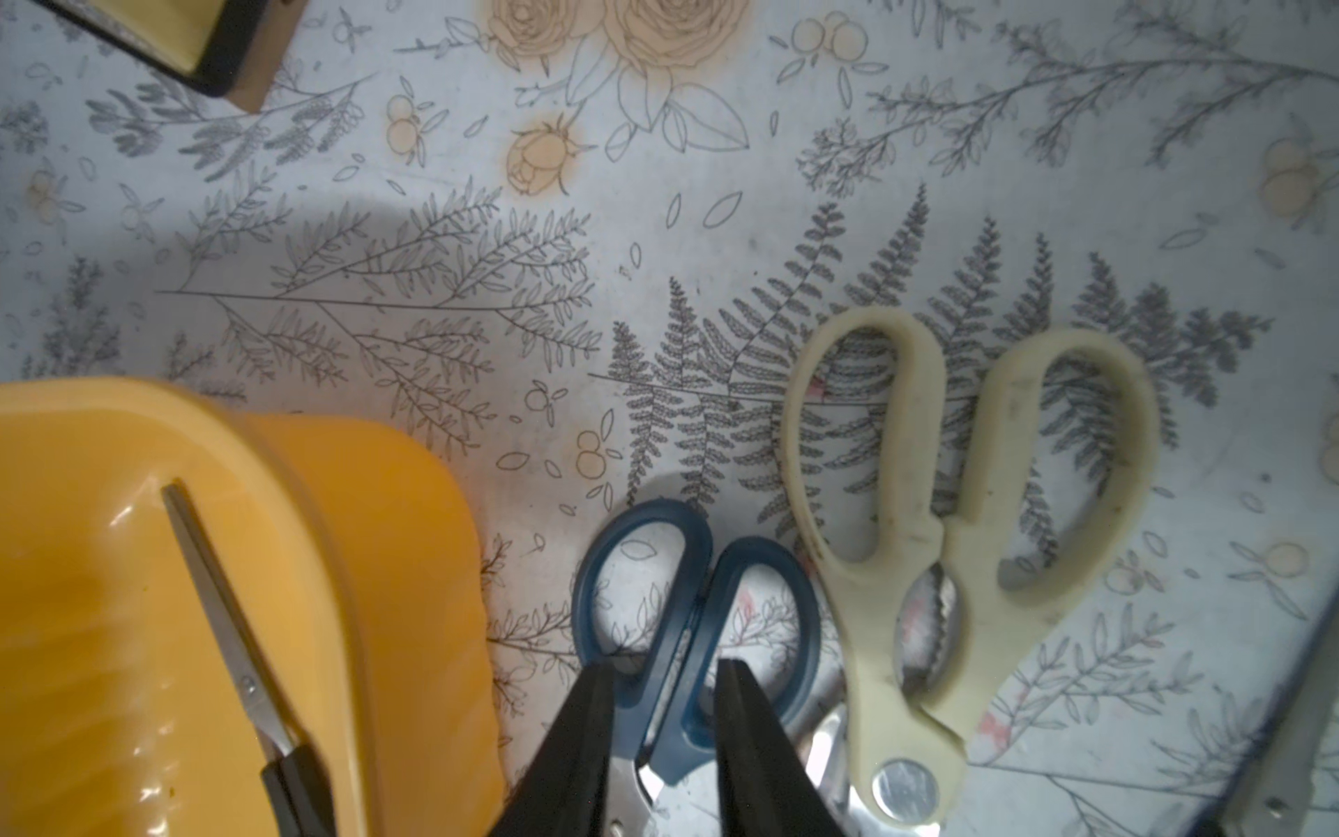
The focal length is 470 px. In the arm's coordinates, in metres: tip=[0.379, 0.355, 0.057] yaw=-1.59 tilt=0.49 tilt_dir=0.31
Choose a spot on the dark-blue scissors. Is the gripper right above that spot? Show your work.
Dark-blue scissors: at (701, 572)
Spot straight below the gripper: (685, 619)
Gap right in the image ~ 0.004 m
Gap up in the image ~ 0.011 m
Image right, in the arm's axes = (cos(yaw), sin(yaw)) = (cos(-1.59), sin(-1.59)) = (-0.019, -1.000)
Image up, in the arm's axes = (-sin(yaw), cos(yaw)) = (1.000, -0.019)
Move = gap right * image right + gap up * image up = 0.004 * (-0.019, -1.000) + 0.011 * (1.000, -0.019) = (0.011, -0.004) m
Goal = tip + move = (0.379, 0.355) + (0.011, -0.004) = (0.390, 0.351) m
Distance to move = sqrt(0.011**2 + (-0.004)**2) = 0.012 m
Lined up (within 0.02 m)? 0.012 < 0.02, so yes
